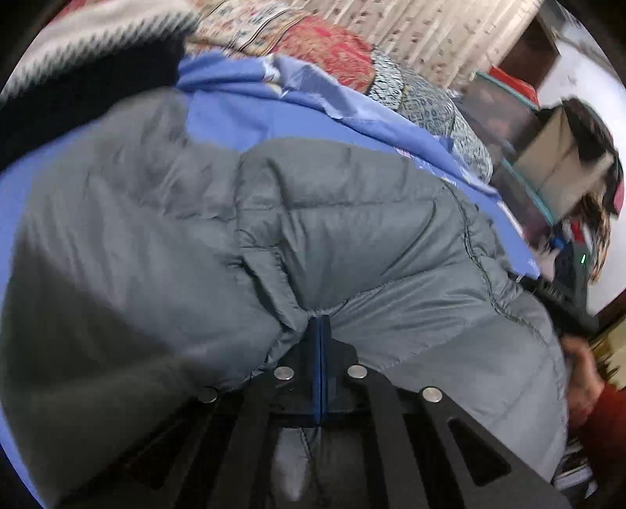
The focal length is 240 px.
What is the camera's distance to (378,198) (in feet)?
0.493

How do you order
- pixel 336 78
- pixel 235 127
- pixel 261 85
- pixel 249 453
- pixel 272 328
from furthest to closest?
pixel 336 78, pixel 261 85, pixel 235 127, pixel 272 328, pixel 249 453

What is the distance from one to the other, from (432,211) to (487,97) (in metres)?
1.469

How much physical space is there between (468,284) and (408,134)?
0.431 metres

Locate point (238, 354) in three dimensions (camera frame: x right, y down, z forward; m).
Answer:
(-0.033, 0.040, 0.098)

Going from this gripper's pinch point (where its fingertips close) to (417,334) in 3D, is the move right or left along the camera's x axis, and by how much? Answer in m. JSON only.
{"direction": "right", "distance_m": 0.059}

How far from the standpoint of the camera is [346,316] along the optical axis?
0.131 meters

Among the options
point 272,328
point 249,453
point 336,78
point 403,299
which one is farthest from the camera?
point 336,78

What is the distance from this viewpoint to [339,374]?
80 millimetres

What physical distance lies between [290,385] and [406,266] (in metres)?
0.103

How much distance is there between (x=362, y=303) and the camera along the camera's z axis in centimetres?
13.5

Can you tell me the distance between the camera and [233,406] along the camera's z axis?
61mm

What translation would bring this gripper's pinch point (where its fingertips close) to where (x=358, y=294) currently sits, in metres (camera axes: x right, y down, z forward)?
(0.027, -0.017, 0.010)

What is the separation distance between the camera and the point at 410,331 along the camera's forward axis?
4.90 inches

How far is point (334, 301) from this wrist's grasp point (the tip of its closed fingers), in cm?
1.9

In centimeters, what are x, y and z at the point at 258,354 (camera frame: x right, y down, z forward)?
(-2.6, 4.2, 10.4)

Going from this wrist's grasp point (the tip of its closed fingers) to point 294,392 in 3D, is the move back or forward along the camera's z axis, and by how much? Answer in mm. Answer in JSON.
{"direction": "back", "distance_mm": 60}

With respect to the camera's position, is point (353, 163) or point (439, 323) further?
point (353, 163)

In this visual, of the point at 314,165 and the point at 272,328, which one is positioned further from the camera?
the point at 314,165

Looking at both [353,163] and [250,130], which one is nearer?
[353,163]

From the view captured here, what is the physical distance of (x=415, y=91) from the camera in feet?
1.558

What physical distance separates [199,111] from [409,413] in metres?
0.320

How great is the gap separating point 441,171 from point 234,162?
527 millimetres

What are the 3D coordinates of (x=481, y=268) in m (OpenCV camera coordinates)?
(0.118, 0.003, 0.139)

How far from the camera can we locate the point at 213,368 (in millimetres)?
88

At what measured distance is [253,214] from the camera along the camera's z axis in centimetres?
12.9

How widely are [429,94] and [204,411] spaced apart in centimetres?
79.7
